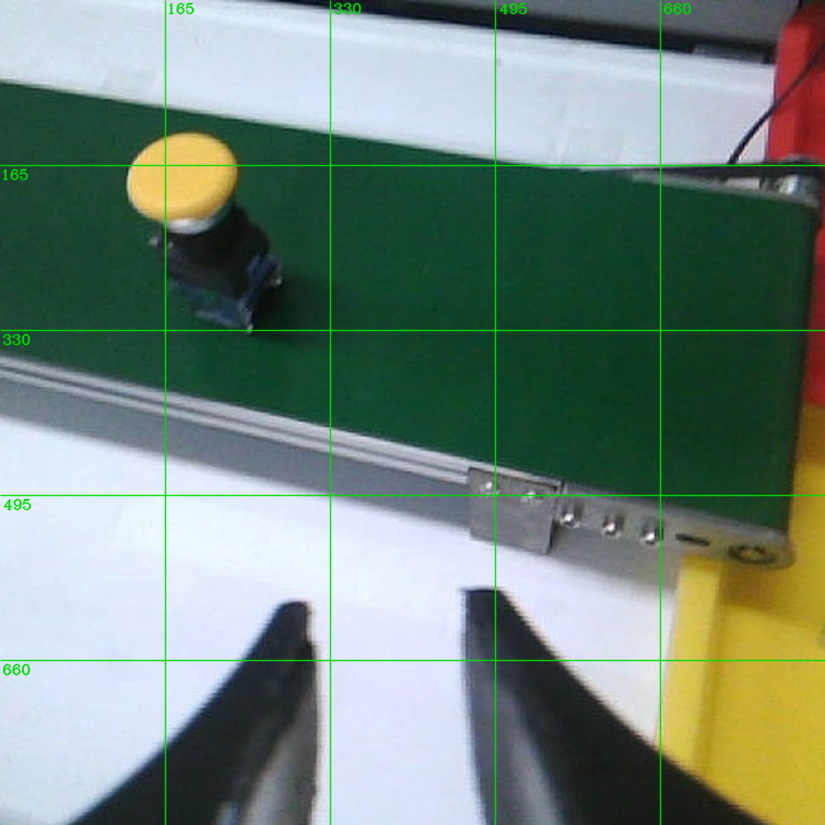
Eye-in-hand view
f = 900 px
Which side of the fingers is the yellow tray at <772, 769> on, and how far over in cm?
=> right: 13.9 cm
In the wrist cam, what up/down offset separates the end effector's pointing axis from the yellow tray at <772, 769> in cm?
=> down: 16.6 cm
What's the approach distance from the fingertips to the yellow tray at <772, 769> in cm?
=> 17.0 cm
